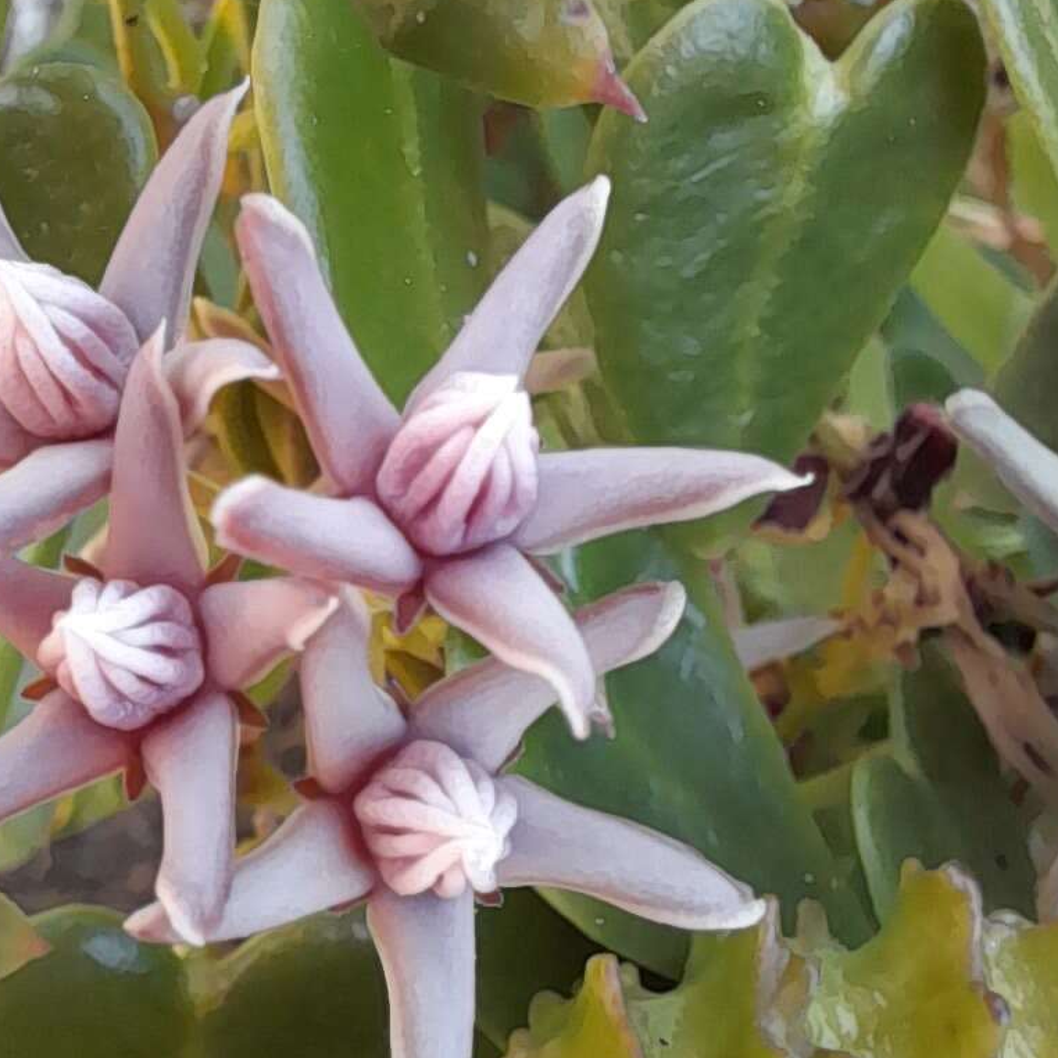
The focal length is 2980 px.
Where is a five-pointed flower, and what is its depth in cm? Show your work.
Pixel: (449, 836)
Opposite edges: (146, 937), (683, 600)
Size in pixels = sqrt((683 - 146)^2 + (937 - 600)^2) = 634 px
True size ≈ 2.5 cm
Distance = focal length * true size / size in pixels = 2980 * 2.5 / 634 = 11.8 cm
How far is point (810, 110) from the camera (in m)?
0.141
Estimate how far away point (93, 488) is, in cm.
11.6
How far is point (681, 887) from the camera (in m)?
0.117
